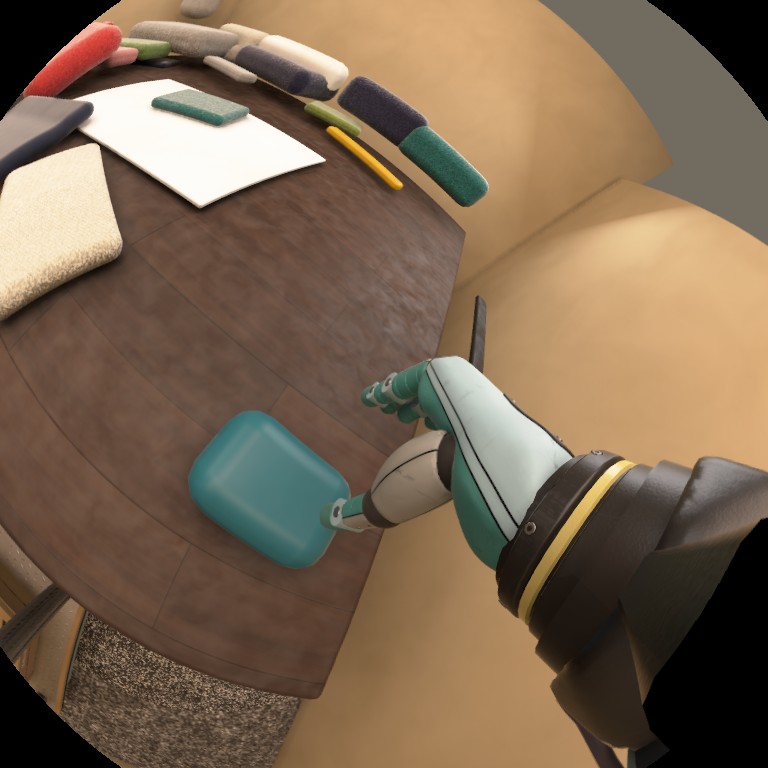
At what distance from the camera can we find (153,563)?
0.189 m

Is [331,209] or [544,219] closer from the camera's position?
[331,209]

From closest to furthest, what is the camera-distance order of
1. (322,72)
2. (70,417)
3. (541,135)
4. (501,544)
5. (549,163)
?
(501,544)
(70,417)
(322,72)
(541,135)
(549,163)

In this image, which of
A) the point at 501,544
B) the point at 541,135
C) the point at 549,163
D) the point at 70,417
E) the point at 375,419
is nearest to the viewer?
the point at 501,544

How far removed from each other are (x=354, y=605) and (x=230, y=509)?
0.243 meters

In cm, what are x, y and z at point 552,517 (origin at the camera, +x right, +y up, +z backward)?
(3.9, -3.1, -5.2)

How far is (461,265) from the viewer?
6.971 feet

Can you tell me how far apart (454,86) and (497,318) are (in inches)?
66.81

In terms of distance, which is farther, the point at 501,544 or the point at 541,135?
the point at 541,135

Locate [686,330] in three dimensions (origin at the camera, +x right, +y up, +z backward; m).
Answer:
(0.889, 0.157, -0.464)

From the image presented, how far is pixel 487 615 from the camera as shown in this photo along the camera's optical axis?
0.502m

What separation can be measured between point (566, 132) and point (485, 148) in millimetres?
627

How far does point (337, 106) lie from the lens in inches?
53.63

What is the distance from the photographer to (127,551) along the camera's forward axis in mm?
174

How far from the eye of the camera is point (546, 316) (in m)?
1.100

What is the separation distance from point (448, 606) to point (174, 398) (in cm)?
81.9

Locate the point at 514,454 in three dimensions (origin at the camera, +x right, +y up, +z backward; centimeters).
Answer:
(3.7, -2.0, -7.3)

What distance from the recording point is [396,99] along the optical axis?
820mm

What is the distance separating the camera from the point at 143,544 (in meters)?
0.192

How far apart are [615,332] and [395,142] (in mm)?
1257

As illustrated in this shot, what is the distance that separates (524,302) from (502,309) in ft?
0.534

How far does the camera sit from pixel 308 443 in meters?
0.382

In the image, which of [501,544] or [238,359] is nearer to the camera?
[501,544]
